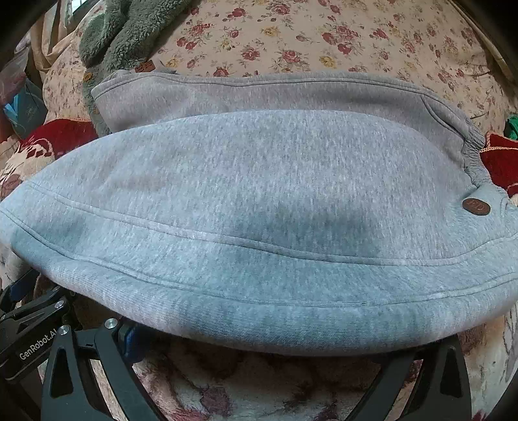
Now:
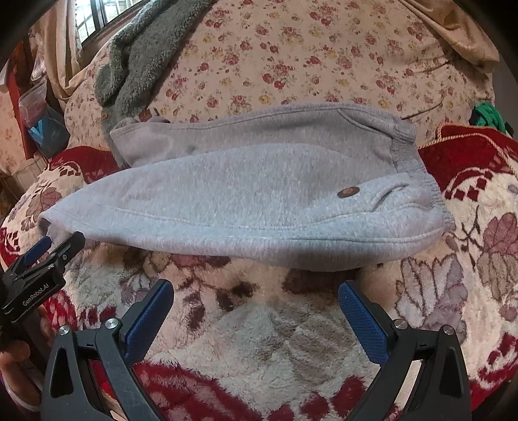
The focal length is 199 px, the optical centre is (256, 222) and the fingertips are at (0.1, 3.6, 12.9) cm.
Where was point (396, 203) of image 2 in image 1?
[515, 227]
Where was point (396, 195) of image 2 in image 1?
[512, 216]
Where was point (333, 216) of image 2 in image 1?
[483, 242]
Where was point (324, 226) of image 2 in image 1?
[485, 258]
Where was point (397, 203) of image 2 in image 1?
[515, 228]
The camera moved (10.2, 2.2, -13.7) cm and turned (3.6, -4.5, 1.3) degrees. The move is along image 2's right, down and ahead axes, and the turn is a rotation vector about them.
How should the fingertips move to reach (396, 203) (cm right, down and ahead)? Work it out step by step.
Match in image 1: (515, 227)
Lens distortion: too large to triangulate
Estimated depth ≈ 17.2 cm
Right of the camera ≈ 14.9 cm
Down from the camera ≈ -2.1 cm
Offset = (right, down, depth) - fingertips = (14.9, -2.1, 17.2) - (0.1, 3.6, 12.9) = (14.8, -5.7, 4.3) cm
If I closed now, would that point be between the fingertips? no
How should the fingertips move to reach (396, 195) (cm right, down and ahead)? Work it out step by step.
Match in image 1: (512, 216)
Lens distortion: too large to triangulate
Estimated depth ≈ 17.6 cm
Right of the camera ≈ 15.4 cm
Down from the camera ≈ -3.0 cm
Offset = (right, down, depth) - fingertips = (15.4, -3.0, 17.6) - (0.1, 3.6, 12.9) = (15.3, -6.6, 4.7) cm
If I closed now, would that point be between the fingertips? no
